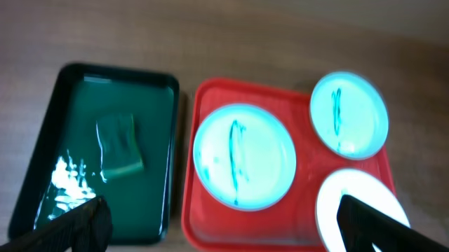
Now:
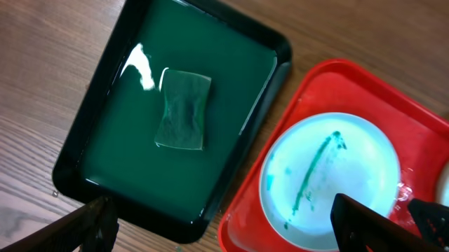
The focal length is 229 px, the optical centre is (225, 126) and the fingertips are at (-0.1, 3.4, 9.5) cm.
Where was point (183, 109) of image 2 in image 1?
[118, 140]
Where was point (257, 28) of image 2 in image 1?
[149, 75]
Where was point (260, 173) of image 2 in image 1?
[195, 169]
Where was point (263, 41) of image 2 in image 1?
[156, 83]
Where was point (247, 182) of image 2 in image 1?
[188, 181]
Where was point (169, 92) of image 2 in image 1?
[104, 132]
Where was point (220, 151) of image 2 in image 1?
[158, 166]
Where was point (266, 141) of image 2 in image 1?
[188, 145]
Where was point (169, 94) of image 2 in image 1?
[104, 134]
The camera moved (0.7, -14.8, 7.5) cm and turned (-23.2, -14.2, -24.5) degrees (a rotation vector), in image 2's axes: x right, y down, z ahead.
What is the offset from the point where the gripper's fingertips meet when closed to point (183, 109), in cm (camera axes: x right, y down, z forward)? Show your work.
Match in image 1: (118, 140)
Lens distortion: small
Without the rotation = (118, 140) rotated by (23.2, 14.2, 24.5) degrees = (197, 13)
Disparity in y = 13 - 109 = -96 px
Pixels from centre = 13 - 126 = -113 px
Depth = (focal length × move down - pixels from centre × move ahead) / disparity = (229 × (-14.8) - (-113) × 7.5) / (-96) = (-3389.2 - (-847.5)) / (-96) = -2541.7 / (-96) = 26.5 cm
Right of the camera = (x - centre x) × depth / focal length = (183 - 225) × 26.5 / 229 = -4.9 cm
Down from the camera = (y - centre y) × depth / focal length = (109 - 126) × 26.5 / 229 = -2.0 cm
Offset = (right, down, depth) - fingertips = (-4.9, -2.0, 26.5) - (-0.1, 3.4, 9.5) = (-4.8, -5.4, 17.0) cm
Would the fingertips close on that exact spot? no
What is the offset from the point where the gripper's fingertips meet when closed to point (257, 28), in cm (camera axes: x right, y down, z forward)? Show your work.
Match in image 1: (149, 75)
Lens distortion: small
Without the rotation = (149, 75) rotated by (23.2, 14.2, 24.5) degrees = (252, -53)
Disparity in y = -53 - 28 = -81 px
Pixels from centre = -53 - 126 = -179 px
Depth = (focal length × move down - pixels from centre × move ahead) / disparity = (229 × (-14.8) - (-179) × 7.5) / (-81) = (-3389.2 - (-1342.5)) / (-81) = -2046.7 / (-81) = 25.3 cm
Right of the camera ≈ 3.6 cm
Down from the camera ≈ -11.0 cm
Offset = (right, down, depth) - fingertips = (3.6, -11.0, 25.3) - (-0.1, 3.4, 9.5) = (3.7, -14.4, 15.8) cm
Would the fingertips close on that exact spot? no
